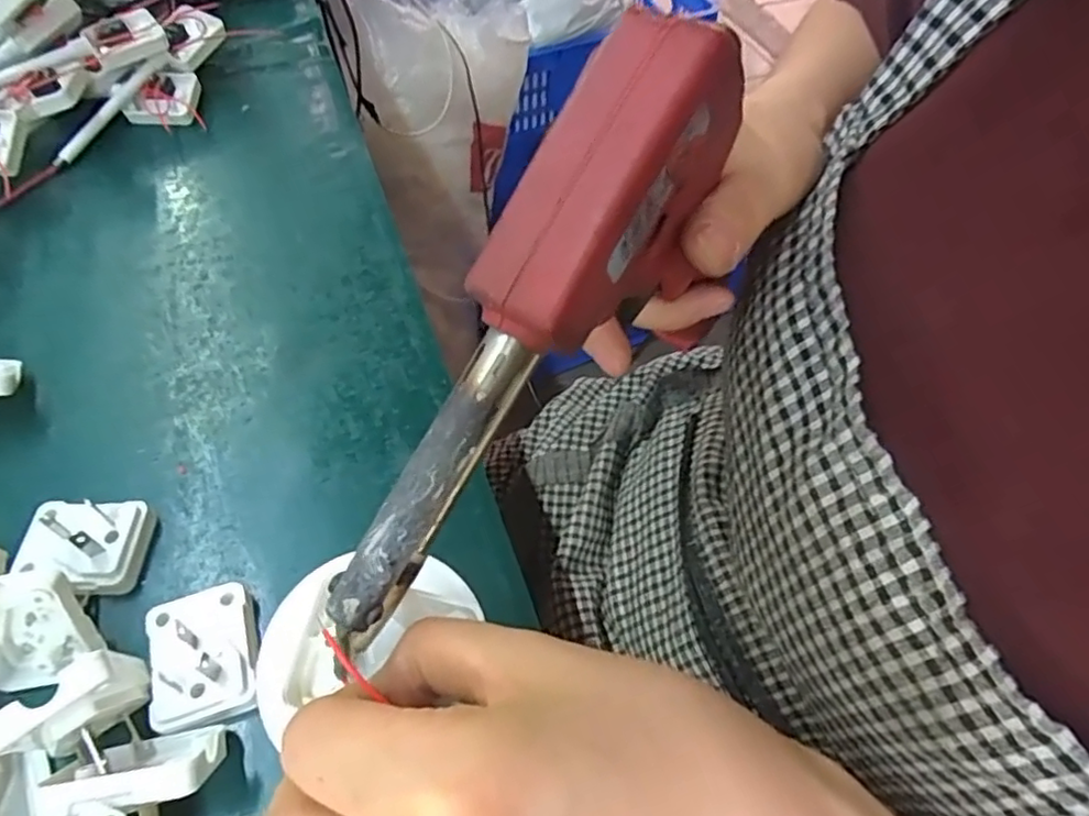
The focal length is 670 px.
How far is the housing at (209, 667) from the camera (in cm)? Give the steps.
Edges: (203, 590), (203, 728)
Real span ≈ 5.2 cm
Apparent span = 728 − 590 = 138 px
Depth = focal length × real span / apparent span = 670 × 5.2 / 138 = 25.2 cm
